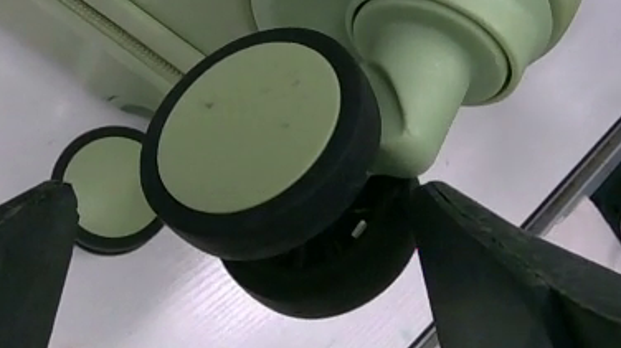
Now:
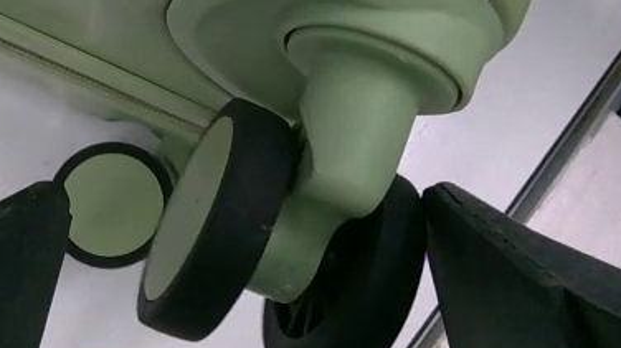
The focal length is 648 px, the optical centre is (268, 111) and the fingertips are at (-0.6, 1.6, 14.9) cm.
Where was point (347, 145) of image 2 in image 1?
[410, 102]
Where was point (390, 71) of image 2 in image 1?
[455, 45]
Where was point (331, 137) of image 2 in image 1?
[395, 92]
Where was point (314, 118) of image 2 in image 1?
[379, 80]
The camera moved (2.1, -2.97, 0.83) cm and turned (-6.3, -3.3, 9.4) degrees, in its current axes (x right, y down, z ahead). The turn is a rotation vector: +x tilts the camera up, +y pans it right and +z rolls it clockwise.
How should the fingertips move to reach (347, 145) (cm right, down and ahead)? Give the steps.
Match in image 1: (410, 102)
Lens distortion: small
With the camera's turn undone = (410, 102) rotated by (6.3, 3.3, -9.4) degrees = (442, 3)
Shift in y = 3 - 145 = -142 px
Pixels from centre = 3 - 111 = -108 px
Depth = (focal length × move down - pixels from centre × move ahead) / shift = (648 × (-2.97) - (-108) × 0.83) / (-142) = (-1924.56 - (-89.64)) / (-142) = -1834.92 / (-142) = 12.9 cm
Right of the camera = (x - centre x) × depth / focal length = (347 - 268) × 12.9 / 648 = 1.6 cm
Down from the camera = (y - centre y) × depth / focal length = (145 - 111) × 12.9 / 648 = 0.7 cm
Offset = (right, down, depth) - fingertips = (1.6, 0.7, 12.9) - (-0.6, 1.6, 14.9) = (2.2, -0.9, -2.0) cm
Between the fingers? no
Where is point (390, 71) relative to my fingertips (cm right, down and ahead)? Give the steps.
Match in image 1: (455, 45)
Lens distortion: small
With the camera's turn undone = (455, 45) rotated by (6.3, 3.3, -9.4) degrees = (480, -64)
Shift in y = -64 - 71 = -135 px
Pixels from centre = -64 - 111 = -175 px
Depth = (focal length × move down - pixels from centre × move ahead) / shift = (648 × (-2.97) - (-175) × 0.83) / (-135) = (-1924.56 - (-145.25)) / (-135) = -1779.31 / (-135) = 13.2 cm
Right of the camera = (x - centre x) × depth / focal length = (390 - 268) × 13.2 / 648 = 2.5 cm
Down from the camera = (y - centre y) × depth / focal length = (71 - 111) × 13.2 / 648 = -0.8 cm
Offset = (right, down, depth) - fingertips = (2.5, -0.8, 13.2) - (-0.6, 1.6, 14.9) = (3.1, -2.4, -1.7) cm
Between the fingers? no
